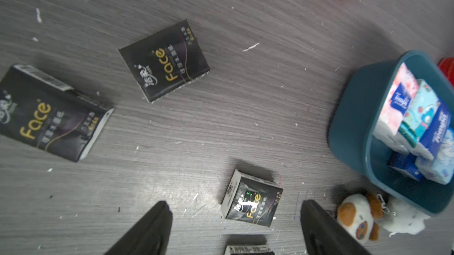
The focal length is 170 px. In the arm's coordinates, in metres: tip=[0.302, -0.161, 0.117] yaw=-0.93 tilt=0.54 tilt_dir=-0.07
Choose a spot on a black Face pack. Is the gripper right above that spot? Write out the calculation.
Black Face pack: at (37, 111)
Spot straight below the gripper: (198, 156)
Error right in the image ≈ -0.120 m
Error up in the image ≈ 0.050 m
Image right, in the arm's axes = (cos(yaw), sin(yaw)) = (cos(-0.93), sin(-0.93)) = (0.598, -0.802)
Image up, in the arm's axes = (-sin(yaw), cos(yaw)) = (0.802, 0.598)
Move = error right · image right + error up · image up = -0.120 · (0.598, -0.802) + 0.050 · (0.802, 0.598) = (-0.032, 0.126) m
Target = tip + move = (0.302, -0.161) + (-0.032, 0.126) = (0.270, -0.035) m
Distance to move = √((-0.032)² + 0.126²) = 0.130 m
Lined up (within 0.02 m)? 0.130 ≥ 0.02, so no
